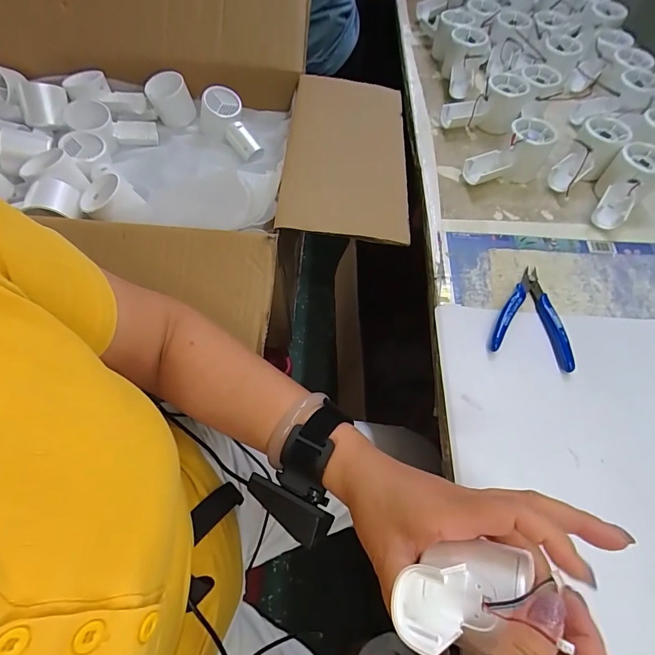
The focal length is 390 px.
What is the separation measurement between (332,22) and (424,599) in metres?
1.092

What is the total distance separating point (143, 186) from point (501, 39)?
61.6 centimetres

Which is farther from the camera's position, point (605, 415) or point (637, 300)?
point (637, 300)

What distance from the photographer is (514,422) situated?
351 mm

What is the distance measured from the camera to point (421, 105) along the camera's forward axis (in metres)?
0.593

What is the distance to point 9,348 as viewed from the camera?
0.575 ft

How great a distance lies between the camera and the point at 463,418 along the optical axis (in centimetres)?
35.0

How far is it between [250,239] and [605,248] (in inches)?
16.51

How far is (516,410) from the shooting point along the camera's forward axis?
14.01 inches

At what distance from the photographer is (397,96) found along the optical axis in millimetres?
589

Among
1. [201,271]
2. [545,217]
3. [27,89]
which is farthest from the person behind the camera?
[27,89]

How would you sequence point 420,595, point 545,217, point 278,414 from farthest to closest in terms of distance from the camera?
point 545,217, point 278,414, point 420,595

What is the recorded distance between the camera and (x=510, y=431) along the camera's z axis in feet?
1.136

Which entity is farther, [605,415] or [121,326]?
[605,415]

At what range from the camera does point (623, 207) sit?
18.78 inches

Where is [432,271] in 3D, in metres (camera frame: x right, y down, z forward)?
(0.118, -0.063, 0.432)

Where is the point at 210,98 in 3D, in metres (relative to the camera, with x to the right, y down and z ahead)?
(-0.172, -0.336, 0.566)

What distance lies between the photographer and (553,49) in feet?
1.947

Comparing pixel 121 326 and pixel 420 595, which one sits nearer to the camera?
pixel 420 595

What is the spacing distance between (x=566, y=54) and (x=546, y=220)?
33.0 centimetres

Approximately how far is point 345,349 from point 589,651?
2.908ft

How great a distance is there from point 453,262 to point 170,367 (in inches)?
12.53

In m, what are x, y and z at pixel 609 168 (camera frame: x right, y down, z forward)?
(0.359, -0.203, 0.491)
